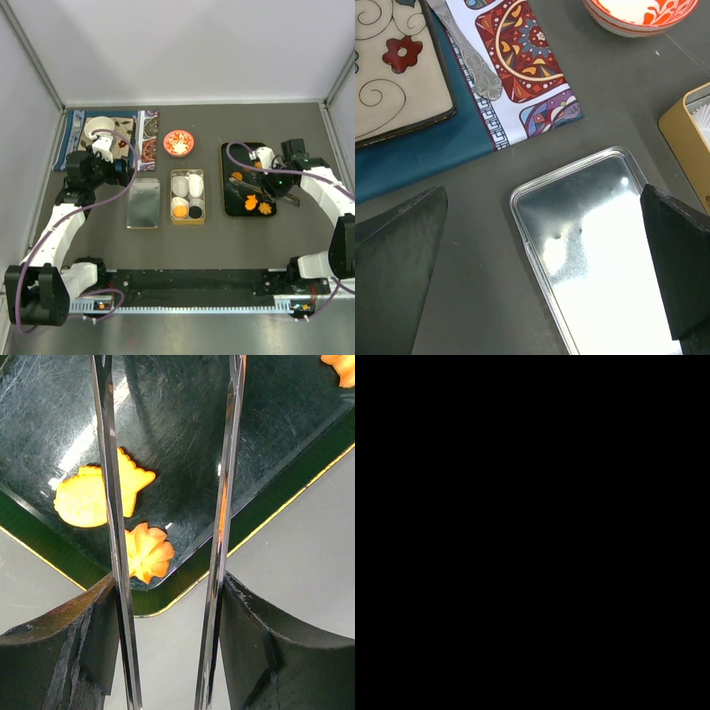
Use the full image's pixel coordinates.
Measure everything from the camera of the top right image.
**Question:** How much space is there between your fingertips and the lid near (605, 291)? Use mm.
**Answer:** 170 millimetres.

